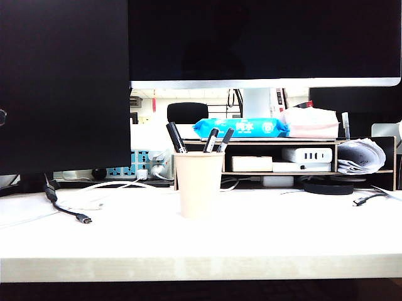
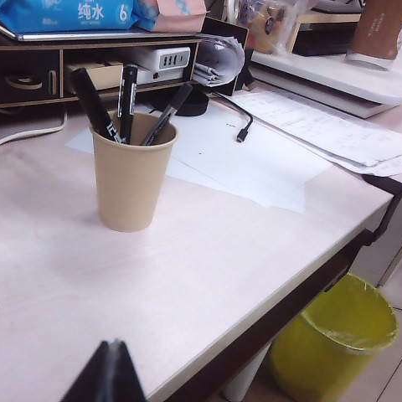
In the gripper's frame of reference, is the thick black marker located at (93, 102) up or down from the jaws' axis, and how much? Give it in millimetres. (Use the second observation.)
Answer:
Looks like 5 mm up.
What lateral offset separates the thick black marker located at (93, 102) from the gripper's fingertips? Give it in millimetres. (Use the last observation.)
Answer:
Close to 38 mm to the left.
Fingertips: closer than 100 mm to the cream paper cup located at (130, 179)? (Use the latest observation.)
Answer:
no
